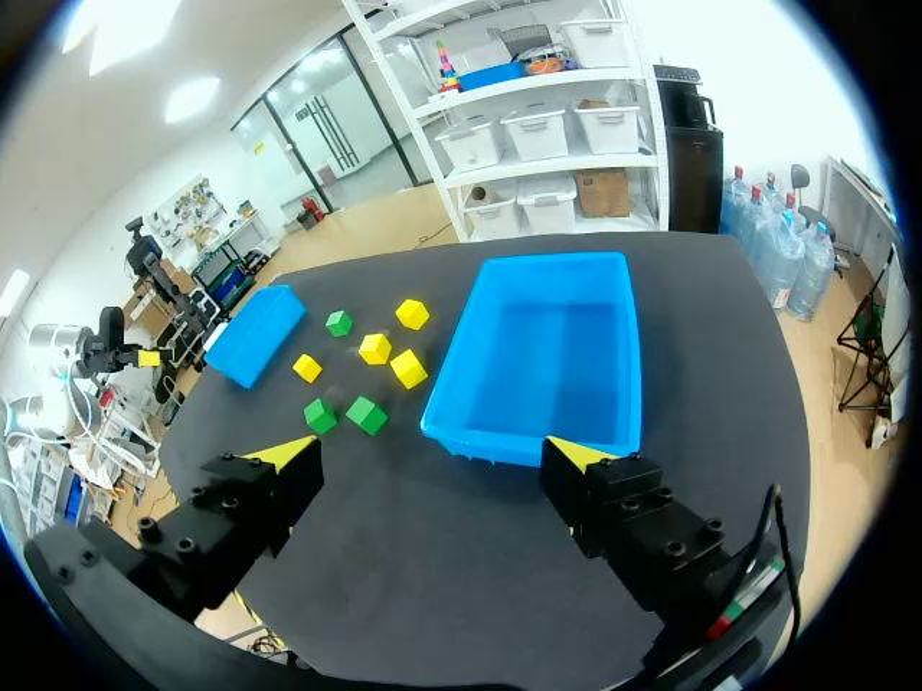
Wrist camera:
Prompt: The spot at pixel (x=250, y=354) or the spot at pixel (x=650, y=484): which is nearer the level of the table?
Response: spot at pixel (x=250, y=354)

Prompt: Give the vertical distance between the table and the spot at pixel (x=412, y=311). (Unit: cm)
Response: 2.6

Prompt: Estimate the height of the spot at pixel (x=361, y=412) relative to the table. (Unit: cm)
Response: 2.8

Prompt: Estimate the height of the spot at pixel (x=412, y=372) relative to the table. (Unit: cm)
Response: 2.0

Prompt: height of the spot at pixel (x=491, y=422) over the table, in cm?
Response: 0.0

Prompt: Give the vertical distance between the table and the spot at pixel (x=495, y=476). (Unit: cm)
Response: 0.0

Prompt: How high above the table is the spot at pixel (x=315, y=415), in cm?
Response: 2.8

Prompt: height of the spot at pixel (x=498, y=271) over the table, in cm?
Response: 6.0

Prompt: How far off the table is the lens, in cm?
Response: 27.7

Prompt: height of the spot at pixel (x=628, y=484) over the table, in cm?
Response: 19.4

